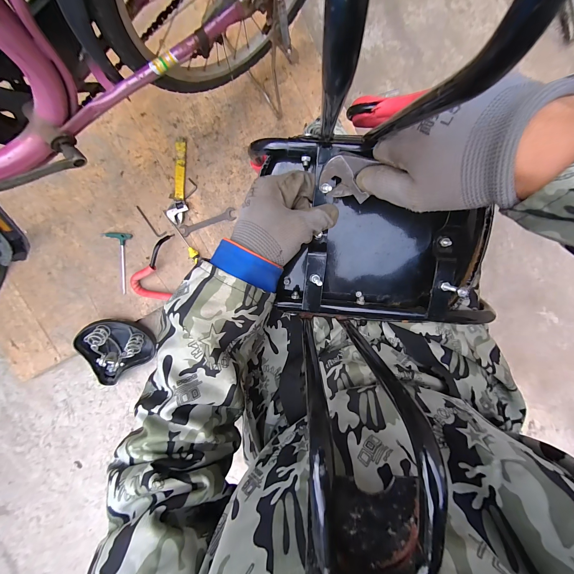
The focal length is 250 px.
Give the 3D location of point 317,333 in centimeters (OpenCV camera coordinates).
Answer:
(4.2, 6.6, 35.4)

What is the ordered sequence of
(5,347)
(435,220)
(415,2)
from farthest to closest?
(5,347)
(415,2)
(435,220)

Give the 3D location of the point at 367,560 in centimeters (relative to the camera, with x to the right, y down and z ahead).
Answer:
(4.3, 14.6, 13.5)

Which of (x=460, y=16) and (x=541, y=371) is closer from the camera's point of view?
(x=460, y=16)

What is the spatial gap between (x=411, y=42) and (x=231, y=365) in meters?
0.980

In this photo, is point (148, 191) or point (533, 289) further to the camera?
point (533, 289)

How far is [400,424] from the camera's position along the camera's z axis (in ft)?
0.762

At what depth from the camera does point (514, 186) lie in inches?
6.32

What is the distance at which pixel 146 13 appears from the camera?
451mm

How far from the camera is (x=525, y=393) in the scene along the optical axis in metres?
0.852

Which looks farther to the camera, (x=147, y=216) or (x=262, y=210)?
(x=147, y=216)

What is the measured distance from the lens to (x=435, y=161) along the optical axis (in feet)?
0.585

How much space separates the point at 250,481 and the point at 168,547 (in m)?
0.066

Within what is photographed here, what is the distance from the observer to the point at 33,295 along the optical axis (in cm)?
78.0

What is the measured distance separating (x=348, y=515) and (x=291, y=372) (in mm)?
188

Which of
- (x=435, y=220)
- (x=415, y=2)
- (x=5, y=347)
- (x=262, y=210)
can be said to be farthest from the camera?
(x=5, y=347)

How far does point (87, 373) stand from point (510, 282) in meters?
1.427

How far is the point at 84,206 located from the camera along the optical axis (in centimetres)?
75.6

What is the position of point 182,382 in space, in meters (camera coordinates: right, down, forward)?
(-0.097, 0.088, 0.235)

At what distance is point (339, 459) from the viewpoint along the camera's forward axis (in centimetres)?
19.8

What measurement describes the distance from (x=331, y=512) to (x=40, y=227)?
104.5 cm

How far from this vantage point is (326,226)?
0.267 meters
